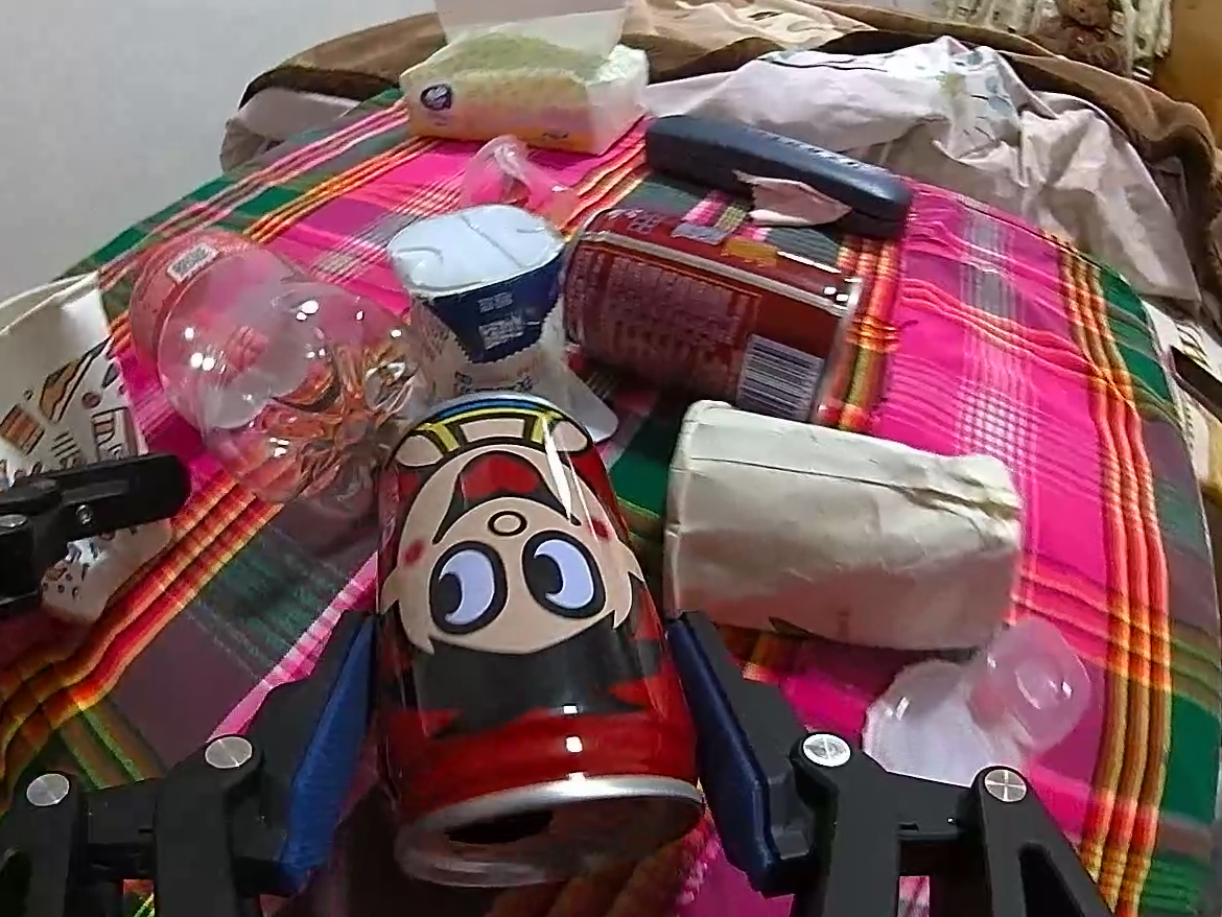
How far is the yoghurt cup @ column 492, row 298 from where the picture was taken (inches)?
5.8
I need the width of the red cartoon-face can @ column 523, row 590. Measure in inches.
1.8
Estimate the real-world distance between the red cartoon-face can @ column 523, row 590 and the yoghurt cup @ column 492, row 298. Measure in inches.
3.1
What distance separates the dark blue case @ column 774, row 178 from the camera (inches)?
10.9
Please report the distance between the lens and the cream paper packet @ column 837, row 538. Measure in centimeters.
12.4
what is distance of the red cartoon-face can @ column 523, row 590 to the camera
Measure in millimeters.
96
